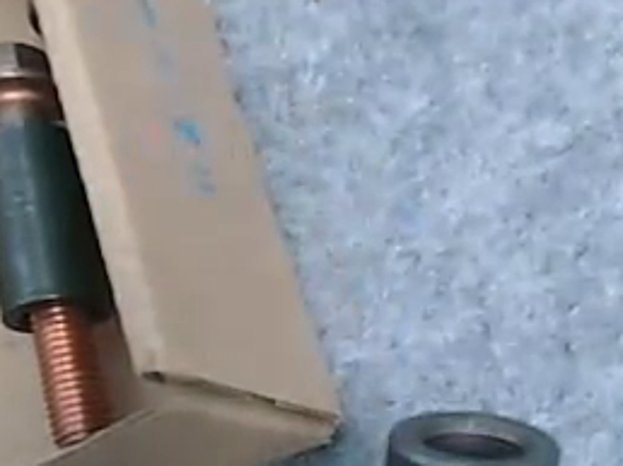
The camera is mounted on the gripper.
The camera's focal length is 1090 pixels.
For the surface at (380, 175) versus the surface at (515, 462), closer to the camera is the surface at (515, 462).
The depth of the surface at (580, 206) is 0.176 metres.
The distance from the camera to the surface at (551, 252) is 0.176 metres.
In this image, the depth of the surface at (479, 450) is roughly 0.115 metres.
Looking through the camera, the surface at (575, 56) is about 0.183 metres away.
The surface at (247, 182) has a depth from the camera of 0.192 metres.
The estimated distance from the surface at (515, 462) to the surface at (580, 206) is 0.077 metres.
